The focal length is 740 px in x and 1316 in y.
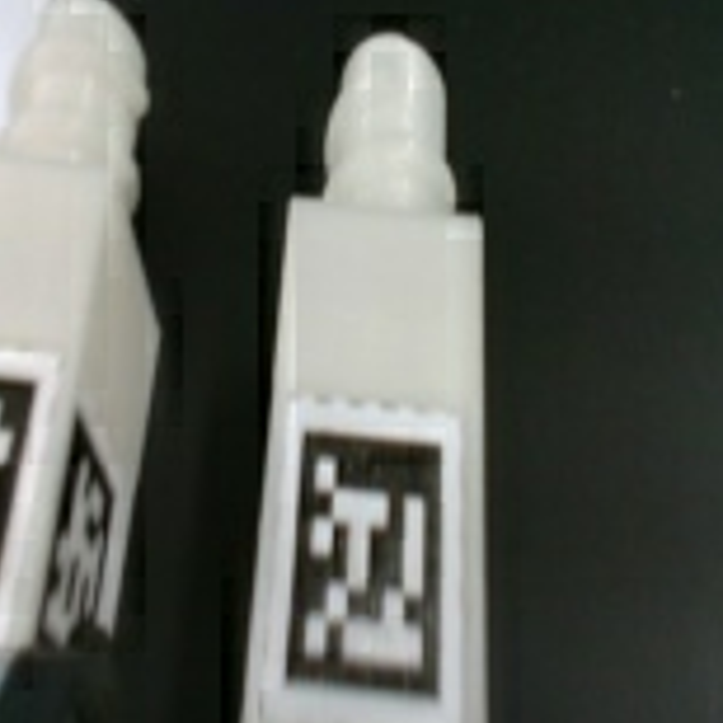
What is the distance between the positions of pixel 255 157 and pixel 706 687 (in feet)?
0.324

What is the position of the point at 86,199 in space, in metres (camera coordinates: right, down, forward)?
(-0.041, -0.014, 0.112)

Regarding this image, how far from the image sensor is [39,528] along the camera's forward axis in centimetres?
9.9

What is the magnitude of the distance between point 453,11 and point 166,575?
0.293 feet

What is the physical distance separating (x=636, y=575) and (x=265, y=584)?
6.6 centimetres

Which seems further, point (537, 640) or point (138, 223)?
point (138, 223)

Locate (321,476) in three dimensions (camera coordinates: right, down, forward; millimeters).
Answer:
(-5, 9, 99)

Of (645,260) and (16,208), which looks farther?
(645,260)

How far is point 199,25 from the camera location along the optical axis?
160 millimetres

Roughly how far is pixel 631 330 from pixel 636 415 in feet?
0.033

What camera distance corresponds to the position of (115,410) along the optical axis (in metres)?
0.120

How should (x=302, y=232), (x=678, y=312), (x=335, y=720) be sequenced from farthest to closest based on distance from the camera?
(x=678, y=312), (x=302, y=232), (x=335, y=720)

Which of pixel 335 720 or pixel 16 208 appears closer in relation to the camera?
pixel 335 720

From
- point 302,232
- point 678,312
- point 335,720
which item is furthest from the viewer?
point 678,312

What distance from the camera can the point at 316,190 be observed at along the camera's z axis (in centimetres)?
14.8

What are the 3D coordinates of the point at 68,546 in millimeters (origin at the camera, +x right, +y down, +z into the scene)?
(-41, 15, 106)

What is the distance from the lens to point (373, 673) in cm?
9.2

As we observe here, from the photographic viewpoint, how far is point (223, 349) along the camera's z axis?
0.139 m

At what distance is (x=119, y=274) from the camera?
11.8cm

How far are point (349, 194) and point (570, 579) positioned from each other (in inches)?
2.06

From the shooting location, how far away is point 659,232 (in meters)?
0.145

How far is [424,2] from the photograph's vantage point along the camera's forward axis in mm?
162

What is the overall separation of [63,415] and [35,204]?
21mm
